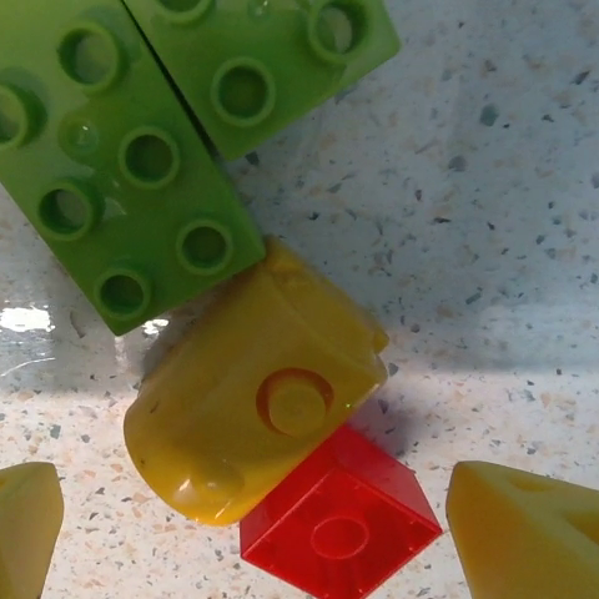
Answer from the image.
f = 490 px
the on-screen vertical direction for getting the green lego at pixel x=58, y=90 to the yellow-orange lego at pixel x=273, y=368 is down
In this photo, the way the green lego at pixel x=58, y=90 must go, left or right, to reach the yellow-orange lego at pixel x=273, y=368 is right.
